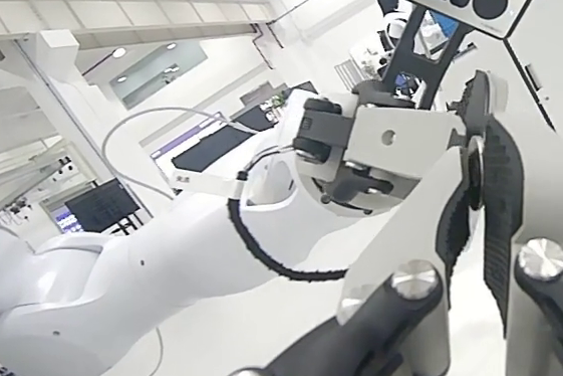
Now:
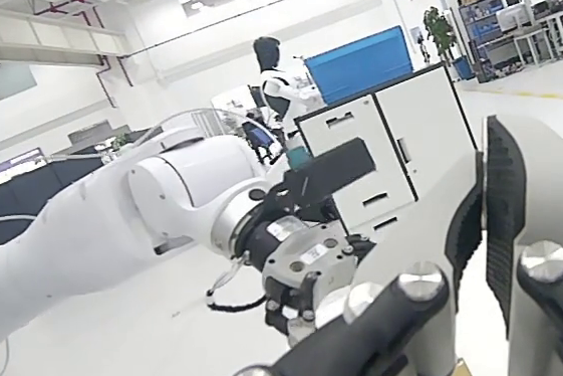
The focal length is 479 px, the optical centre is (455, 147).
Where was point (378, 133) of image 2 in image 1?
[504, 62]
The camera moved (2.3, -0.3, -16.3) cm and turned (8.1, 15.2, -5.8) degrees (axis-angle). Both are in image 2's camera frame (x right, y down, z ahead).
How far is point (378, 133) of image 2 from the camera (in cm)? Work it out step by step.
Same point in image 1: (504, 62)
Lens distortion: small
Without the rotation = (504, 62) rotated by (-8.1, -15.2, 5.8) degrees = (381, 129)
Parallax in y = 129 - 133 = -4 px, too small to triangulate
Estimated depth ≈ 231.9 cm
